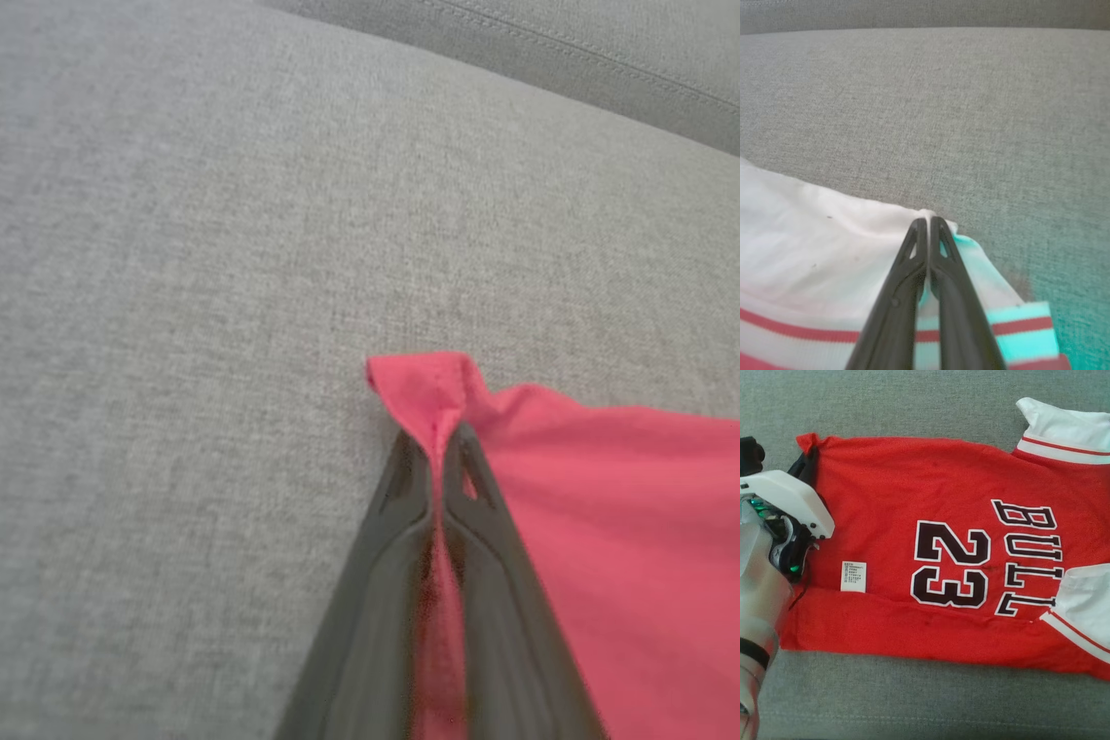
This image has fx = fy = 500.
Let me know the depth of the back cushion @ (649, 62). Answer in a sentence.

The camera's distance to the back cushion @ (649, 62) comes out to 33.4 centimeters.

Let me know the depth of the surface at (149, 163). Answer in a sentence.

The camera's distance to the surface at (149, 163) comes out to 13.2 centimeters.

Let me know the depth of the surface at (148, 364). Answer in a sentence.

The camera's distance to the surface at (148, 364) comes out to 10.3 centimeters.

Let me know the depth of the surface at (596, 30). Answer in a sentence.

The camera's distance to the surface at (596, 30) comes out to 33.0 centimeters.

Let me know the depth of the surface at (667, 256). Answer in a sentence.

The camera's distance to the surface at (667, 256) comes out to 15.4 centimeters.

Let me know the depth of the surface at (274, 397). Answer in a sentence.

The camera's distance to the surface at (274, 397) comes out to 10.3 centimeters.

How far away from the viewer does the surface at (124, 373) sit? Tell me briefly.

The surface at (124, 373) is at a depth of 10.1 centimeters.

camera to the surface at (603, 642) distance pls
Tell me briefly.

The surface at (603, 642) is at a depth of 8.6 centimeters.

